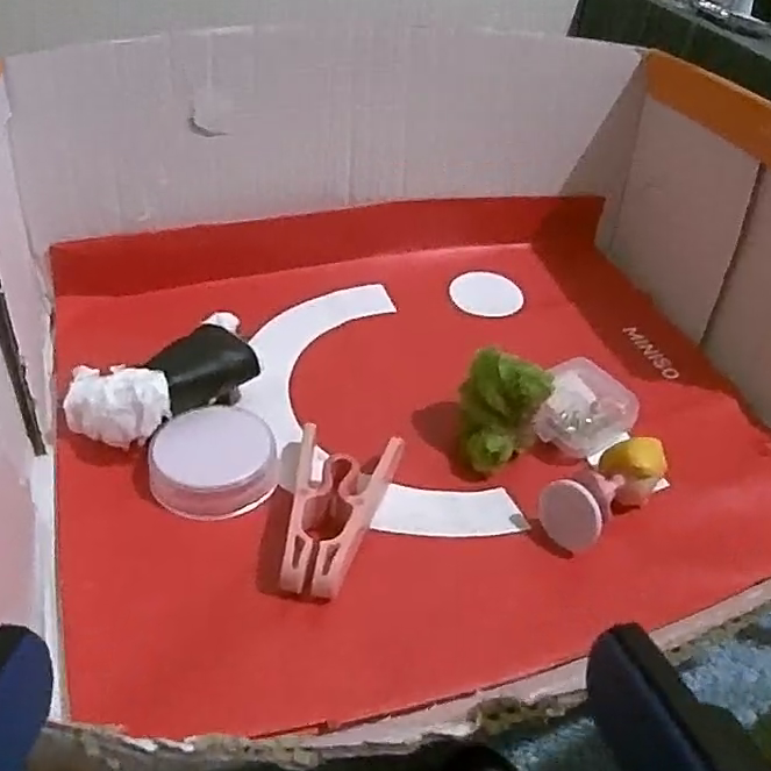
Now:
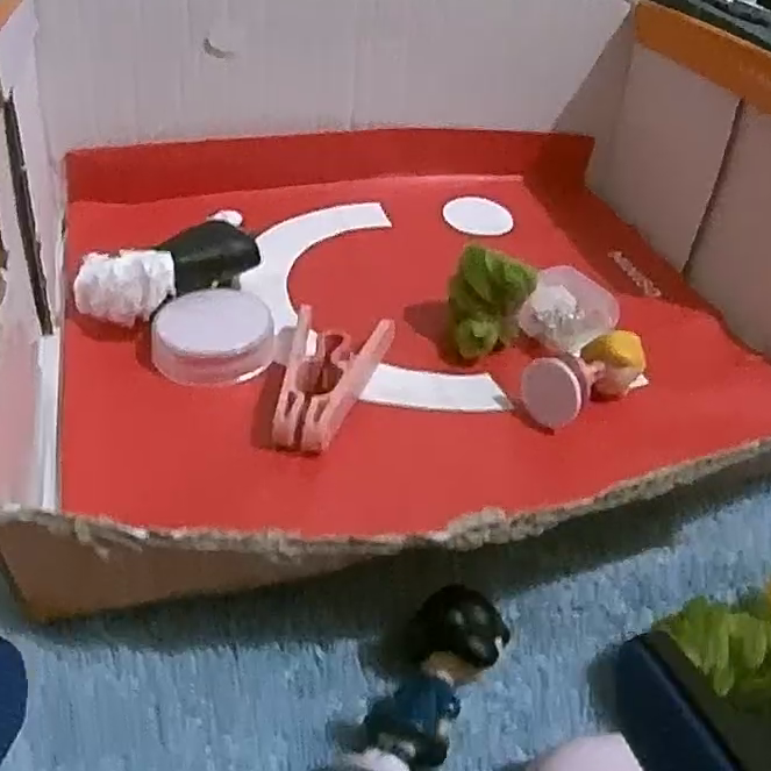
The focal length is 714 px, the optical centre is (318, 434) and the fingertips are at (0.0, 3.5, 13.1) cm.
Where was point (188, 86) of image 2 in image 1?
[175, 168]
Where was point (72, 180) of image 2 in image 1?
[58, 274]
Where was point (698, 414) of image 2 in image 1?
[720, 515]
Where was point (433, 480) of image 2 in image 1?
[448, 623]
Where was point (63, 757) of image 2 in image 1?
out of view
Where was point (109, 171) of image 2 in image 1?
[96, 263]
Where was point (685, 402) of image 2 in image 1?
[707, 503]
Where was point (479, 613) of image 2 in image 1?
out of view
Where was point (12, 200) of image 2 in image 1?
out of view
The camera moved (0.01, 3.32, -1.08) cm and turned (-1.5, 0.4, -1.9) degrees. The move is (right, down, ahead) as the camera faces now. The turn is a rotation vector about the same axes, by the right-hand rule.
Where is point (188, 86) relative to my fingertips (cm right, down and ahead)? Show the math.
Match in image 1: (175, 168)
Lens distortion: too large to triangulate
Depth ~ 27.1 cm
Right of the camera ~ -5.4 cm
Down from the camera ~ -14.6 cm
From the fingertips = (right, down, depth) - fingertips = (-5.4, -14.6, 27.1) - (0.0, 3.5, 13.1) = (-5.4, -18.1, 14.0) cm
If I closed now, would that point be between the fingertips? no
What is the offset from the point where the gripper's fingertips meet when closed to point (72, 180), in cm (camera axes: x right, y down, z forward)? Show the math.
Match in image 1: (58, 274)
Lens distortion: too large to triangulate
Depth ~ 28.1 cm
Right of the camera ~ -10.6 cm
Down from the camera ~ -10.9 cm
From the fingertips = (right, down, depth) - fingertips = (-10.6, -10.9, 28.1) - (0.0, 3.5, 13.1) = (-10.6, -14.4, 15.0) cm
If I closed now, would that point be between the fingertips? no
